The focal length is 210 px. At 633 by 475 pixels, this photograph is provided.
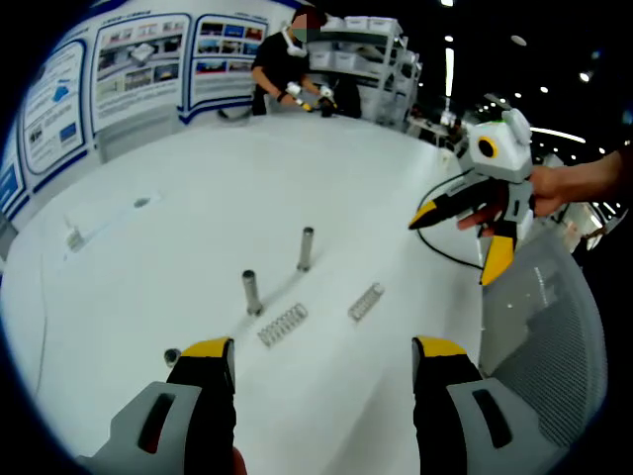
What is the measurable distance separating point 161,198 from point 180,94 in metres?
1.927

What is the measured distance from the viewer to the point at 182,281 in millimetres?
203

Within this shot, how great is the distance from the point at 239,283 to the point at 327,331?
0.108 m

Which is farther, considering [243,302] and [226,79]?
[226,79]

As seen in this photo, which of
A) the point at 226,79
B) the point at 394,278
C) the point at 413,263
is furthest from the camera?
the point at 226,79

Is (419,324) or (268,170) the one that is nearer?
(419,324)

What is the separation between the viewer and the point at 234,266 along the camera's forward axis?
9.19 inches

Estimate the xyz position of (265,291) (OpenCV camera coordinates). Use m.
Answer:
(-0.058, 0.053, 0.216)

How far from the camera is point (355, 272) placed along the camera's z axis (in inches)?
10.06

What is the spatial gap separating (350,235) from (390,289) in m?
0.105

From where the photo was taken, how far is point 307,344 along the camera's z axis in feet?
0.586

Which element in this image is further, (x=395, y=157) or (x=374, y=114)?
(x=374, y=114)

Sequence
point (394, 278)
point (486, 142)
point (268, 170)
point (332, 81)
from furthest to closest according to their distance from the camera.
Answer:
point (332, 81)
point (268, 170)
point (394, 278)
point (486, 142)

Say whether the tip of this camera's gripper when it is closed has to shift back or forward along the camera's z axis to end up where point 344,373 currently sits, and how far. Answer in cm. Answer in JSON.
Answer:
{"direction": "forward", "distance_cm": 4.6}

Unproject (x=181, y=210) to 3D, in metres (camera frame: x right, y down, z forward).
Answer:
(-0.234, -0.054, 0.297)

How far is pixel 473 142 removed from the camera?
0.567 ft

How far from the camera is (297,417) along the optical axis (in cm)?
12.6

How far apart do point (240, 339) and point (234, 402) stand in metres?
0.061

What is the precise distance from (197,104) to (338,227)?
2.211 meters

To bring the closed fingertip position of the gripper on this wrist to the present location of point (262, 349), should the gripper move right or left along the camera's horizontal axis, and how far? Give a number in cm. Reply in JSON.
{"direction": "left", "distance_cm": 5.6}

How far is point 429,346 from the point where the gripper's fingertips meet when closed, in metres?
0.060

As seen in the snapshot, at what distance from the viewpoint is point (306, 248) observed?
0.223m

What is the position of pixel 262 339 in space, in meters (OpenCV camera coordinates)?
(-0.053, 0.090, 0.173)

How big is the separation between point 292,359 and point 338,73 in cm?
252.6

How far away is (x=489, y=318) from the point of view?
22.0 centimetres

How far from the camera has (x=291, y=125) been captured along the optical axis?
0.891m

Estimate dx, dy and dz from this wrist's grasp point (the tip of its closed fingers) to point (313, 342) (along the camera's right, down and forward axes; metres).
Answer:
(-0.010, 0.036, 0.065)
